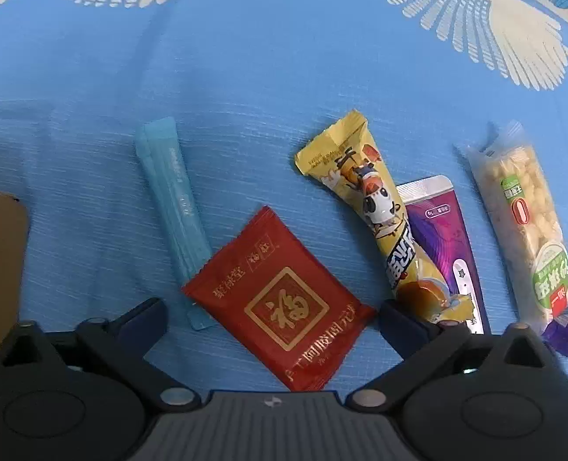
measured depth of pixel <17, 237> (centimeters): 13.7
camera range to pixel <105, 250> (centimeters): 14.7
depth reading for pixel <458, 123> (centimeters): 17.6
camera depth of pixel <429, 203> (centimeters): 16.1
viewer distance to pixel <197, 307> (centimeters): 14.5
